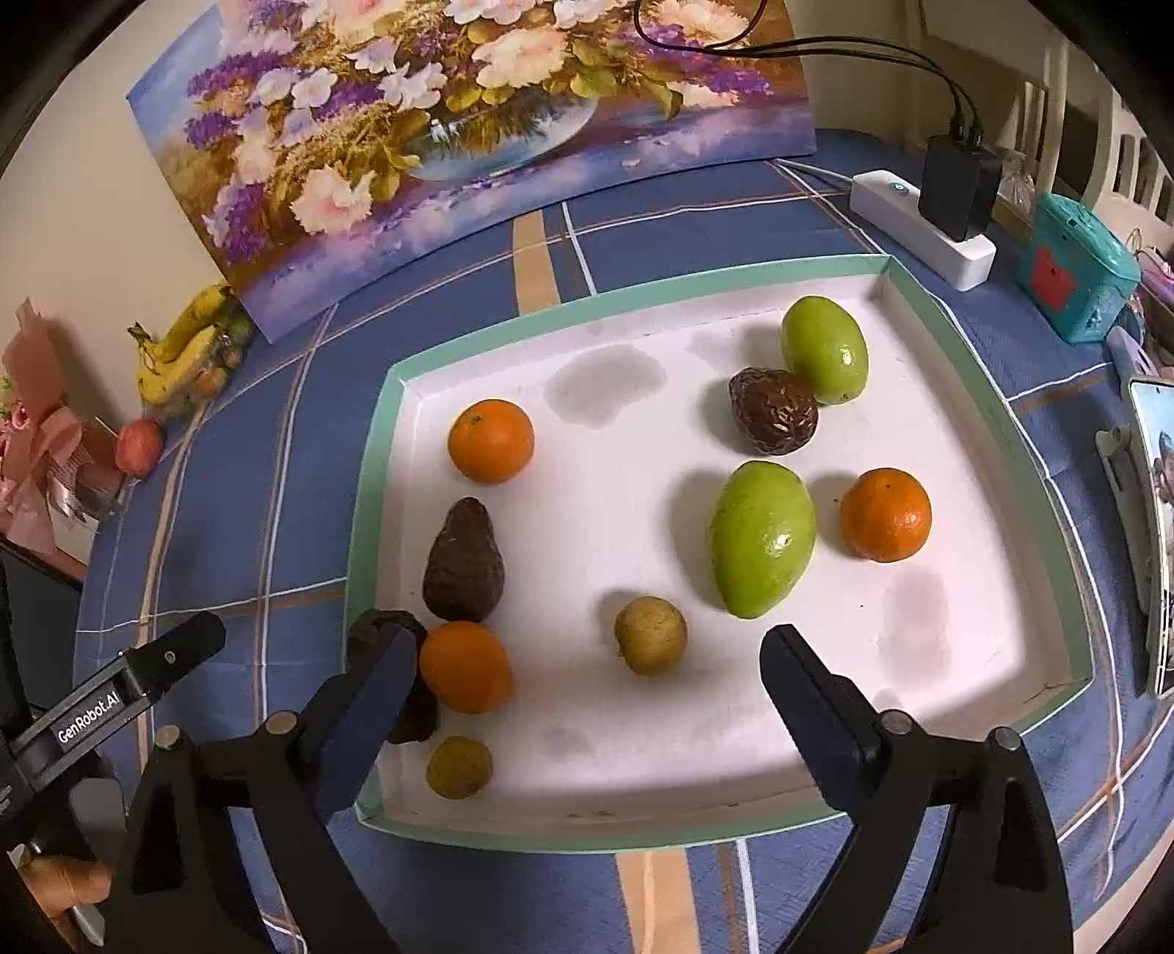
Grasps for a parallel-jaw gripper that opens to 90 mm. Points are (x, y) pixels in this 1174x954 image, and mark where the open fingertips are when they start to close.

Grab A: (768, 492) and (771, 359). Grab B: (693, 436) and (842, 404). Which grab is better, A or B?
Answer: B

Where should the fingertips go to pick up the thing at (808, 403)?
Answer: [[701, 407], [837, 433]]

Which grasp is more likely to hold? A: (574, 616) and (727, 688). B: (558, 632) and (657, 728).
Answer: A

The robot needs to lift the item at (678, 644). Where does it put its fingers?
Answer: [[608, 589], [701, 692]]

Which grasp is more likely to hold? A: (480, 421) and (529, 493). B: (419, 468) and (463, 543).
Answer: A

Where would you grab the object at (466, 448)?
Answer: [[459, 526], [538, 388]]

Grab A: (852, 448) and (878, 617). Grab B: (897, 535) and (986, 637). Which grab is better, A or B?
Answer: A

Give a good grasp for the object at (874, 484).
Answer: [[826, 478], [928, 579]]

